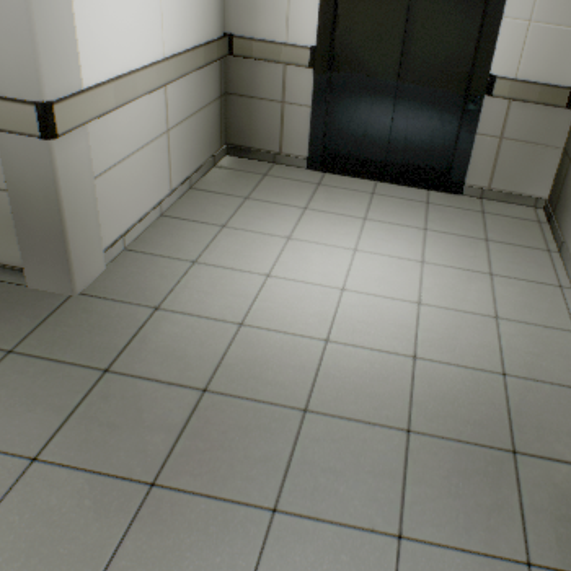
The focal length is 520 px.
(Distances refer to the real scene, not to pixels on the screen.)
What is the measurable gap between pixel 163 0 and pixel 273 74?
1.32m

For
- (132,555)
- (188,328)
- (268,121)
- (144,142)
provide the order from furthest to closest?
1. (268,121)
2. (144,142)
3. (188,328)
4. (132,555)

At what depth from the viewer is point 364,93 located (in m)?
4.48

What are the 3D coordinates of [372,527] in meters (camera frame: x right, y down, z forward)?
(0.36, 0.93, 2.19)

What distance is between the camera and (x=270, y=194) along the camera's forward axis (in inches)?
176

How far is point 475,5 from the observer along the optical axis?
3.80 m

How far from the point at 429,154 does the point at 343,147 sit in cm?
83

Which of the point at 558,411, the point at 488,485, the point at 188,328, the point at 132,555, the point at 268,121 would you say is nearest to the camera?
the point at 132,555

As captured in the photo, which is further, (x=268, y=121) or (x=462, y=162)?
(x=268, y=121)

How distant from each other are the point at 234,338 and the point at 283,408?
557 mm

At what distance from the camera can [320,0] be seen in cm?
401

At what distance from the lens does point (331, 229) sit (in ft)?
13.3

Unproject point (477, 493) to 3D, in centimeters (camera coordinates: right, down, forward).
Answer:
(83, 87, 229)

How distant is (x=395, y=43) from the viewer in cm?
415

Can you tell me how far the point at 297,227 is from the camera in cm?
404

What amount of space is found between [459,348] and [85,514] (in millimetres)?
1940

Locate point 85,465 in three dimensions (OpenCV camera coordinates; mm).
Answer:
(-778, 698, 2430)

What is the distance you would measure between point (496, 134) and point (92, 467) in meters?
3.78

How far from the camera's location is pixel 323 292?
133 inches

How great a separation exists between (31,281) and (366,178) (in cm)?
282

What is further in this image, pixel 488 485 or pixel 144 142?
pixel 144 142

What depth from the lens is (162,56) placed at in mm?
3559

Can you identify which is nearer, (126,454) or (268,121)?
(126,454)
